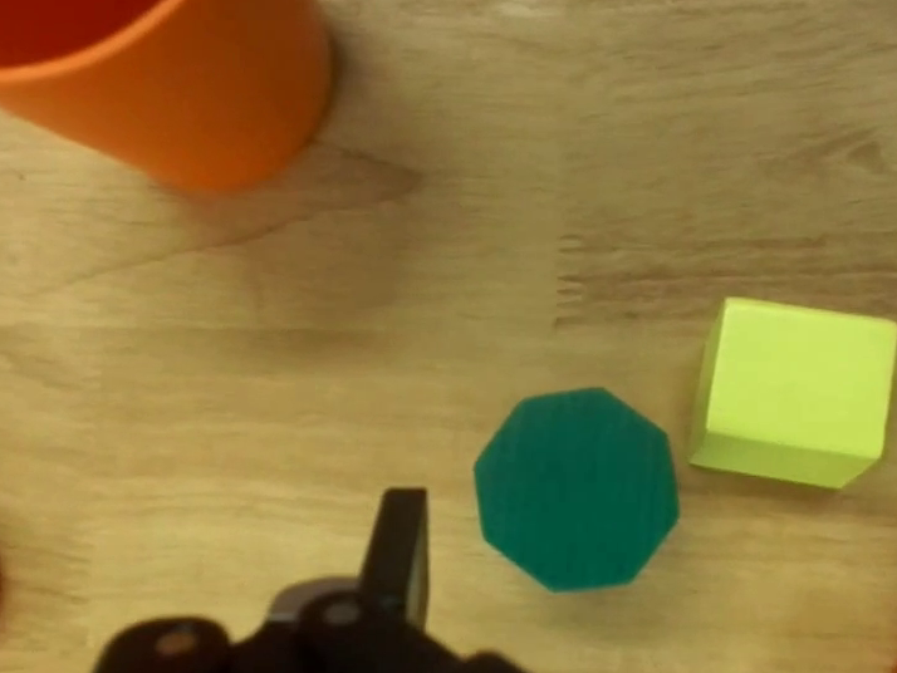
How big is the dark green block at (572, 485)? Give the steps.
Real size ≈ 3.6 cm
Endpoints: (499, 431), (656, 547)
Size in the image = sqrt((656 - 499)^2 + (547 - 431)^2) = 195 px
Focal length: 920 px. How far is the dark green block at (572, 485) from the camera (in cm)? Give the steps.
Depth = focal length * real size / size in the image = 920 * 3.6 / 195 = 17.0 cm
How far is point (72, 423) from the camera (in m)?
0.222
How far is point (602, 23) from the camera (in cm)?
21.9
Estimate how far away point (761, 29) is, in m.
0.215
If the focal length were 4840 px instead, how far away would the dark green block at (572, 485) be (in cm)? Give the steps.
Depth = focal length * real size / size in the image = 4840 * 3.6 / 195 = 89.4 cm
